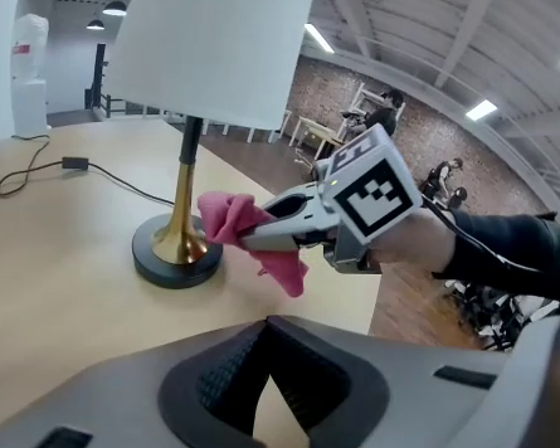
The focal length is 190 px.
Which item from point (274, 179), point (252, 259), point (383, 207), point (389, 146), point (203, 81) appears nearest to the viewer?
point (203, 81)

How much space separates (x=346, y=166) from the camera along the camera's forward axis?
0.15m

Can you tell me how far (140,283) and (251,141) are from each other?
396.9 centimetres

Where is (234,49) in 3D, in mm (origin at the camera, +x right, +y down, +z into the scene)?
(-24, -101, 84)

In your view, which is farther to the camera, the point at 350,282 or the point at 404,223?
the point at 350,282

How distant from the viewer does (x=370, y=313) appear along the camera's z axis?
31.6cm

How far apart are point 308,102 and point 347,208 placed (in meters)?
5.34

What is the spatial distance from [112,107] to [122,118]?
303 millimetres

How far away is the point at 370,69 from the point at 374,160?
16.852 ft

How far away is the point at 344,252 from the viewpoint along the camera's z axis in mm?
184

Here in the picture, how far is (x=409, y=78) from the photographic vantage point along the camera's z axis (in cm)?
303.9

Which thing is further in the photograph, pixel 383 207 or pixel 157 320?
pixel 157 320

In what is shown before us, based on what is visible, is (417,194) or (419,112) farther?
(419,112)

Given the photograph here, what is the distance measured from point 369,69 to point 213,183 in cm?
500.4

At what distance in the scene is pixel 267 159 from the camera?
3253mm

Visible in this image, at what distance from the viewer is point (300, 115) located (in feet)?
15.23

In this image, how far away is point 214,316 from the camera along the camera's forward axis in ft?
0.71

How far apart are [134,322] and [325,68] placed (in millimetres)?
5625

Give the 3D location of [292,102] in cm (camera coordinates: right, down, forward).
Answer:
(38.3, -328.9, 462.1)

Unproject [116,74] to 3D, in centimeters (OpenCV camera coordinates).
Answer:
(-9.9, -9.3, 7.3)

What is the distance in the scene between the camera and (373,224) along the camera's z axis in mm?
155

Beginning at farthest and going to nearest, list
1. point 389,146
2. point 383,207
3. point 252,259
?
point 252,259 > point 383,207 > point 389,146

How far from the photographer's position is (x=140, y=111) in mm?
2662
